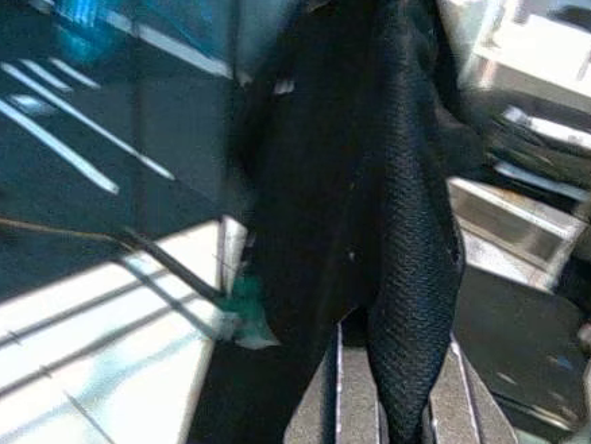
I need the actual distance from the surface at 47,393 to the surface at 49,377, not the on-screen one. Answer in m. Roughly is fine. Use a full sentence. The segment joining the surface at 47,393 and the surface at 49,377 has a length of 0.04 meters.
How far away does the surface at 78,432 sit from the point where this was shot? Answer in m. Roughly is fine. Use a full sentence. The z-distance from the camera to the surface at 78,432 is 1.03 meters.
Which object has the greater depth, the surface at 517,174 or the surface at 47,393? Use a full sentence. Of the surface at 517,174 and the surface at 47,393, the one farther from the camera is the surface at 47,393.
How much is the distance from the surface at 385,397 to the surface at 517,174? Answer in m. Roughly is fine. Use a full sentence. The Euclidean distance from the surface at 385,397 to the surface at 517,174 measures 0.90 meters.
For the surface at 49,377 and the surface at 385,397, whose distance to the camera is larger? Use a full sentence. For the surface at 49,377 versus the surface at 385,397, the deeper object is the surface at 49,377.
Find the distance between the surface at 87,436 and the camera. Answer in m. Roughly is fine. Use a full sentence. The camera sees the surface at 87,436 at a depth of 1.03 meters.
